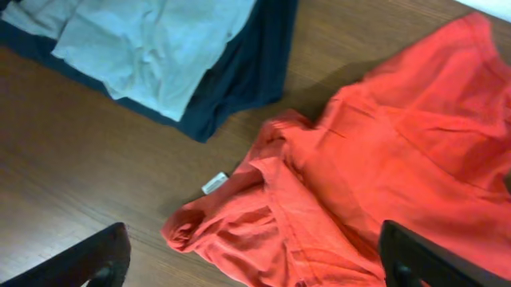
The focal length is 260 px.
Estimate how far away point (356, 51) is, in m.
0.303
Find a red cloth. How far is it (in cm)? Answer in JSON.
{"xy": [400, 159], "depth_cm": 30.1}
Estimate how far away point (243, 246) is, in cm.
30.3
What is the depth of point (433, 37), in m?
0.297
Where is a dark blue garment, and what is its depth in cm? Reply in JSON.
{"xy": [242, 84], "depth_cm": 28.6}
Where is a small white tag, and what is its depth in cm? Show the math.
Location: (220, 178)
Opposite edges: (204, 192), (225, 174)
Size in pixels = √((225 − 204)² + (192 − 174)²) = 28 px
Actual size ≈ 3.4 cm
Distance from the camera = focal length × actual size / size in pixels = 260 × 3.4 / 28 = 31.6 cm
